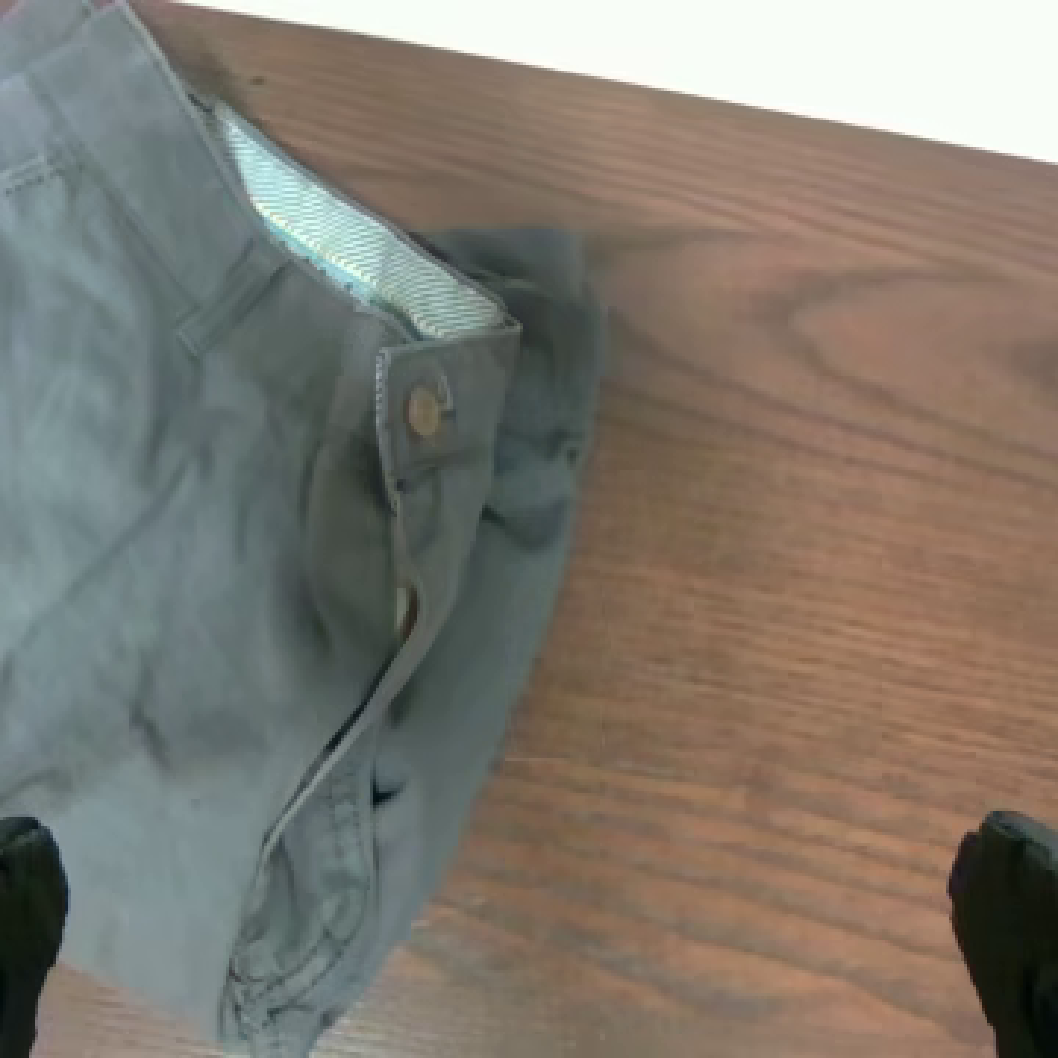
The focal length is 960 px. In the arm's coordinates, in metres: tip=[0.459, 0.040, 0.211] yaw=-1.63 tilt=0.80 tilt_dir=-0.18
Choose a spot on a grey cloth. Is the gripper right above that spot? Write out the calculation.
Grey cloth: at (72, 495)
Spot straight below the gripper: (427, 866)
Offset right in the image ≈ -0.109 m
Offset up in the image ≈ 0.103 m
Image right, in the arm's axes = (cos(yaw), sin(yaw)) = (cos(-1.63), sin(-1.63)) = (-0.059, -0.998)
Image up, in the arm's axes = (-sin(yaw), cos(yaw)) = (0.998, -0.059)
Move = offset right × image right + offset up × image up = -0.109 × (-0.059, -0.998) + 0.103 × (0.998, -0.059) = (0.109, 0.103) m
New position = tip + move = (0.459, 0.040) + (0.109, 0.103) = (0.568, 0.143) m
Length of the move = √(0.109² + 0.103²) = 0.150 m
Lined up (within 0.02 m)? 0.150 ≥ 0.02, so no
